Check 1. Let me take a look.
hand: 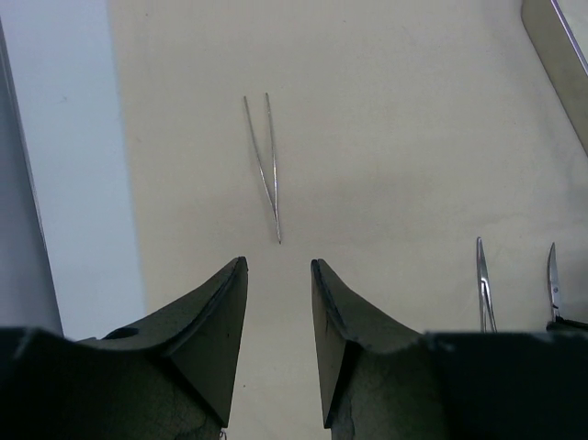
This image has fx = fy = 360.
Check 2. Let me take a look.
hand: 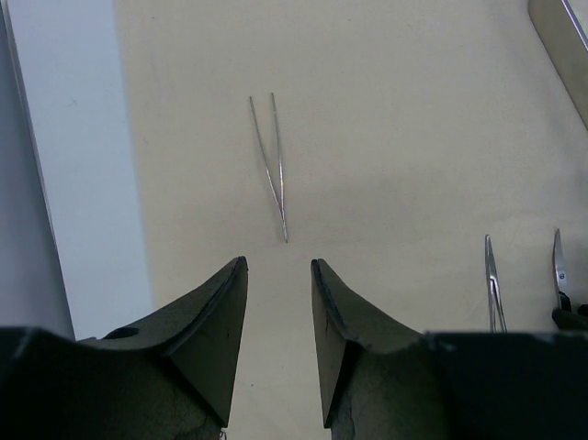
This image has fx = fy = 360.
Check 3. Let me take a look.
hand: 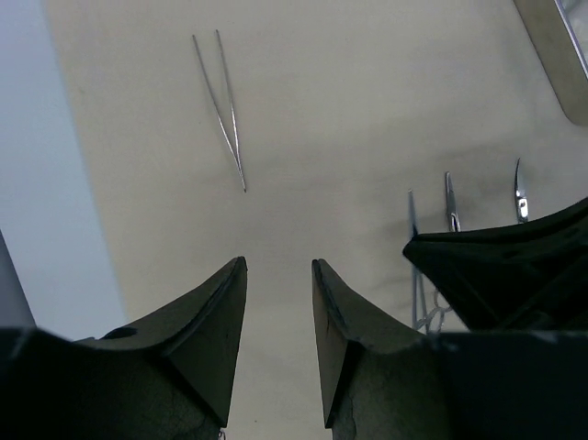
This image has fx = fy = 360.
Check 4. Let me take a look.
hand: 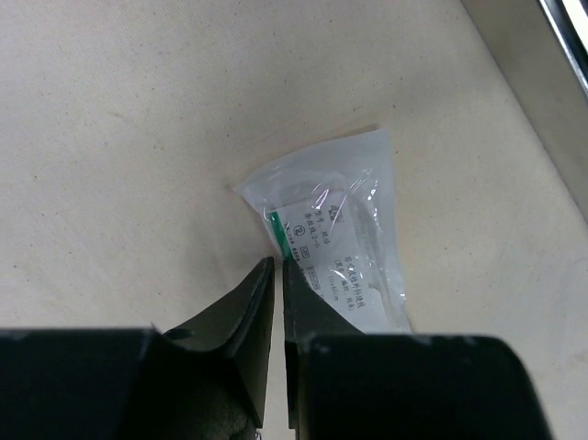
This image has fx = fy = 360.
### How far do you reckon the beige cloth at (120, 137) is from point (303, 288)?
3.3 in.

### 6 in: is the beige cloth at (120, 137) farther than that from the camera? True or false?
False.

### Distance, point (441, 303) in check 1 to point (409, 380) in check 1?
13.7 in.

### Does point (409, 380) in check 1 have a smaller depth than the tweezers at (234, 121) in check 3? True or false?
True.

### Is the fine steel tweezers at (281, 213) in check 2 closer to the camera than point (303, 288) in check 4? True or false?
False.

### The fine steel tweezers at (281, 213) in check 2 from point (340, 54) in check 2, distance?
6.1 in.

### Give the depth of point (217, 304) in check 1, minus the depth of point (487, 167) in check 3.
-10.0 in.

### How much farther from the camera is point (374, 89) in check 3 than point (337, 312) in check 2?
9.3 in.

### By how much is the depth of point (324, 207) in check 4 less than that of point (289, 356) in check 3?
8.6 in.

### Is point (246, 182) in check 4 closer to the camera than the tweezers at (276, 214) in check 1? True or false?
True.

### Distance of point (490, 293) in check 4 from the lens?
6.7 in.

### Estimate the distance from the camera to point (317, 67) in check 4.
4.8 in.

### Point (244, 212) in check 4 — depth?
5.6 in.

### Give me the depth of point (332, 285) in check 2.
4.3 in.

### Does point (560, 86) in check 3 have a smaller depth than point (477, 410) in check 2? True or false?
False.

